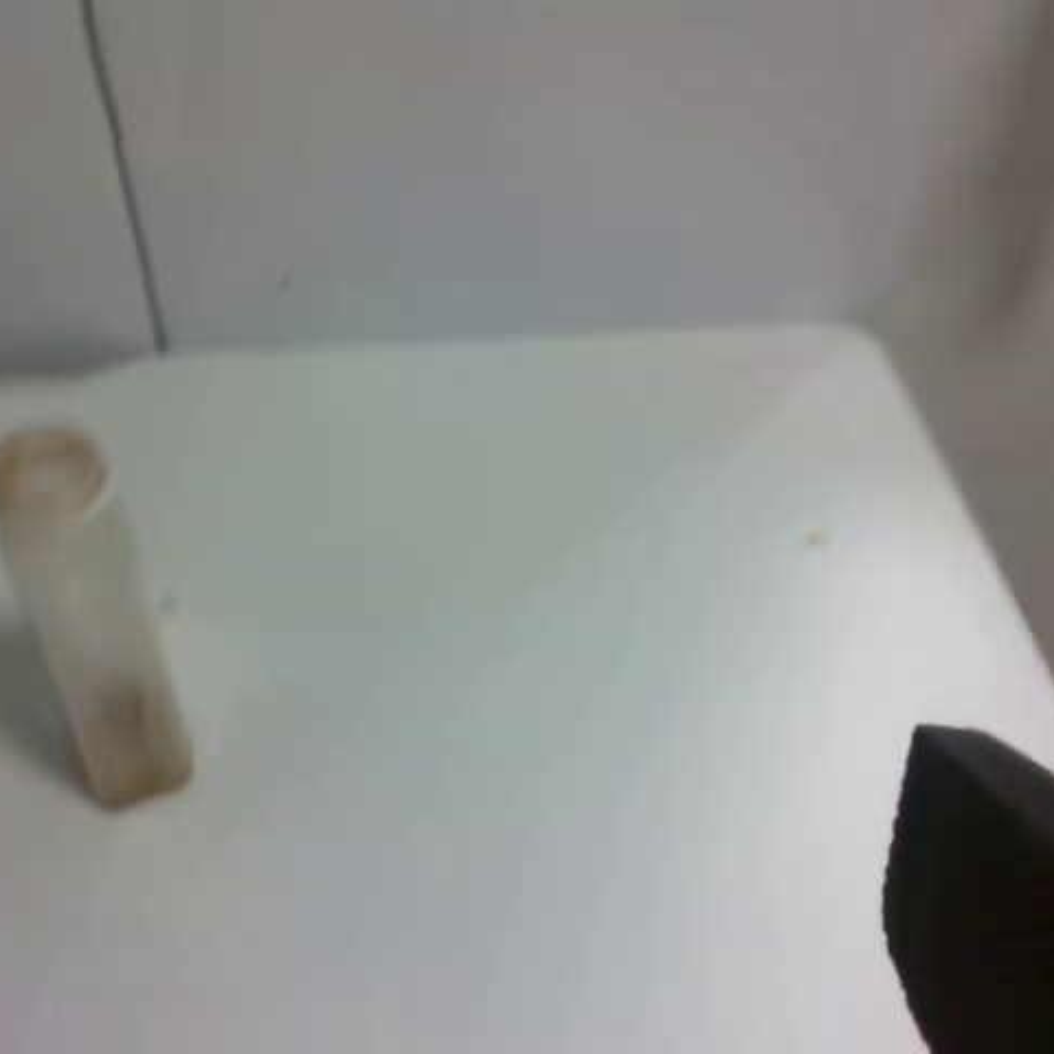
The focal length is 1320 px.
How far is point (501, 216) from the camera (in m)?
0.681
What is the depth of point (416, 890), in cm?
47.4
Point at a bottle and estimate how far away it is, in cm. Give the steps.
Pixel: (86, 624)
Edge pixels: (31, 631), (145, 592)
Span in the image = √((145 - 31)² + (631 - 592)²) = 120 px
True span ≈ 3.9 cm
Depth = focal length · true span / span in the image = 1320 · 3.9 / 120 = 42.9 cm
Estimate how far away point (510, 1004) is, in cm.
43.8
